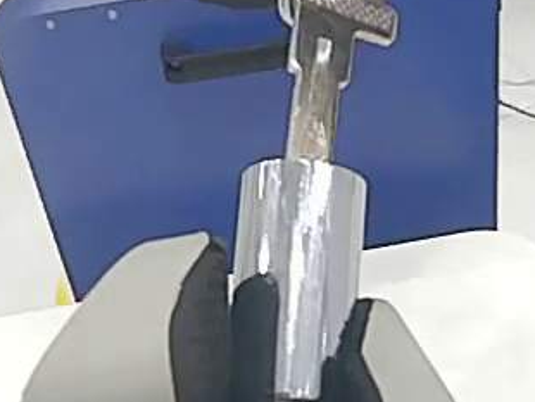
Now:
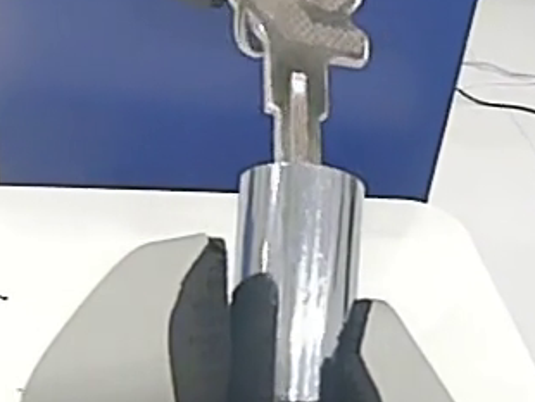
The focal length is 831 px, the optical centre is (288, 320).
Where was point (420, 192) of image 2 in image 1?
[489, 220]
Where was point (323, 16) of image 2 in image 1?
moved
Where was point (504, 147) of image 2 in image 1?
out of view
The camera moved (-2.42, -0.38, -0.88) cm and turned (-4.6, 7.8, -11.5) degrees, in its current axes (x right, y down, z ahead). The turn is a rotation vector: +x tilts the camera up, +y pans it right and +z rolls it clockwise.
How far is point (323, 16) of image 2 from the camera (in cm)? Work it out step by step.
Same point in image 1: it moved, so can't triangulate
Depth ≈ 12.8 cm
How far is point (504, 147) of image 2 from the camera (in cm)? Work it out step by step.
Same point in image 1: out of view, so can't triangulate
Depth ≈ 216.4 cm
